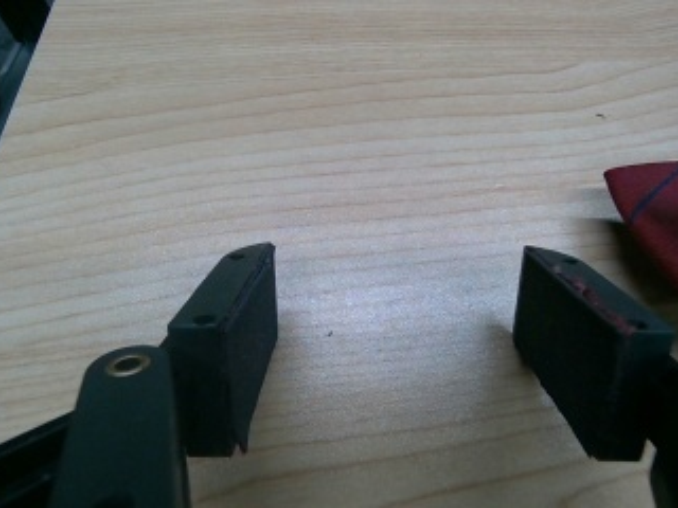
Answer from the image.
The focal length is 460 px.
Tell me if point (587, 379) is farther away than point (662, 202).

No.

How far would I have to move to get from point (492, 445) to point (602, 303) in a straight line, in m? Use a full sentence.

The Euclidean distance from point (492, 445) to point (602, 303) measures 0.043 m.

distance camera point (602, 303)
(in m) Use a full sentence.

From where the picture was taken, point (602, 303) is about 0.070 m away.

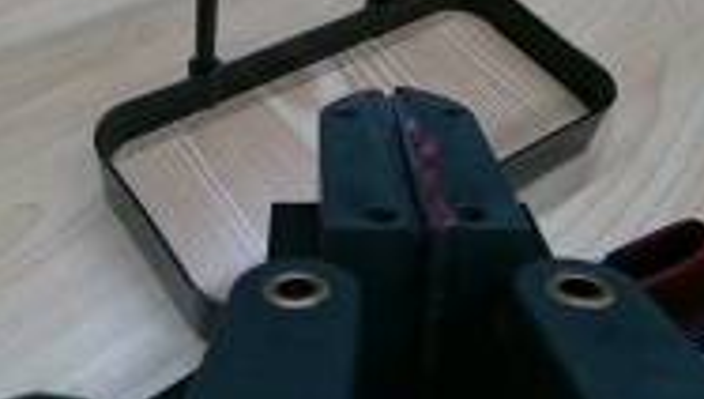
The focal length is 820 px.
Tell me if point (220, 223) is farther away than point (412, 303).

Yes.

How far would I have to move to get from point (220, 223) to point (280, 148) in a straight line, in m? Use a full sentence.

The Euclidean distance from point (220, 223) to point (280, 148) measures 0.043 m.

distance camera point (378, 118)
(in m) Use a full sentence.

From where the picture was taken, point (378, 118) is about 0.115 m away.

